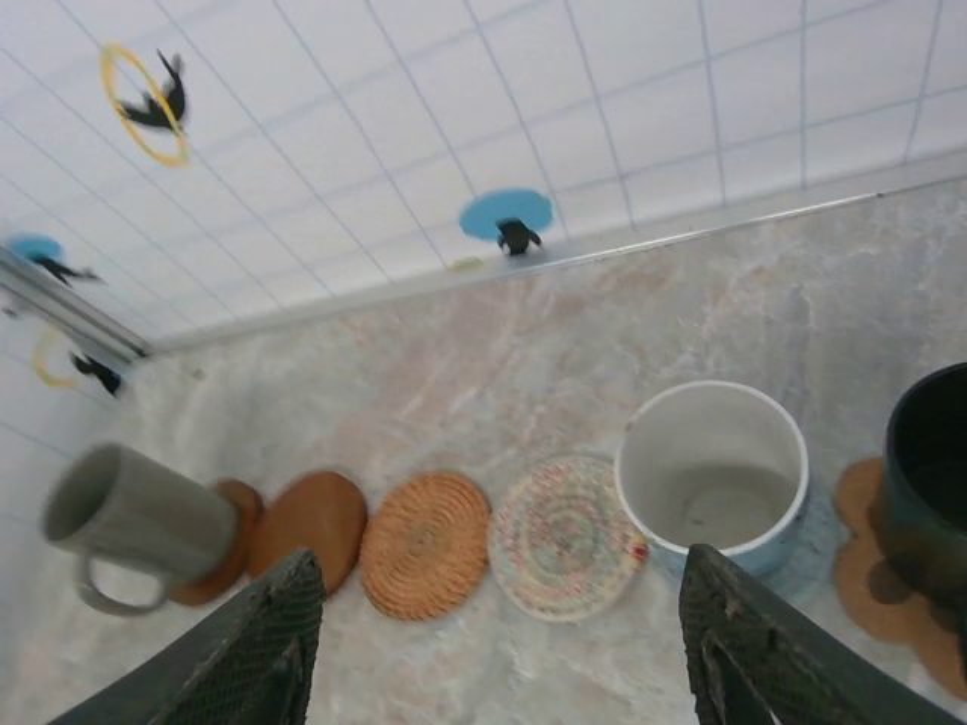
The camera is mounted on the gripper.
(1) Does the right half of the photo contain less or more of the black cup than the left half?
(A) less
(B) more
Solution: (B) more
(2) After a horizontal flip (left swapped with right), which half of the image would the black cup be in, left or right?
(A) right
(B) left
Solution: (B) left
